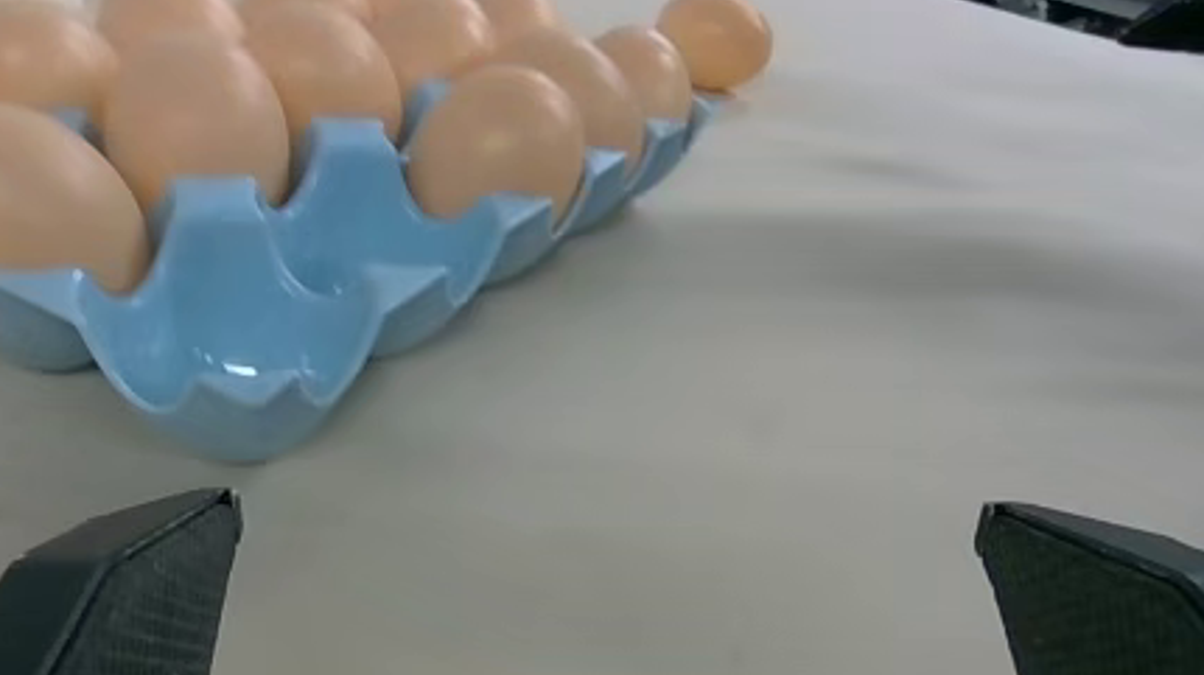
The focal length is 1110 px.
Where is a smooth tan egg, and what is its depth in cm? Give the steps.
Location: (508, 135)
Opposite edges: (413, 141), (583, 141)
Size in pixels = 583 - 413 = 170 px
True size ≈ 4.0 cm
Distance = focal length * true size / size in pixels = 1110 * 4.0 / 170 = 26.1 cm
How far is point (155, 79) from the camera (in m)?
0.23
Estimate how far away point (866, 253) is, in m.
0.34
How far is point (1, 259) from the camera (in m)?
0.19
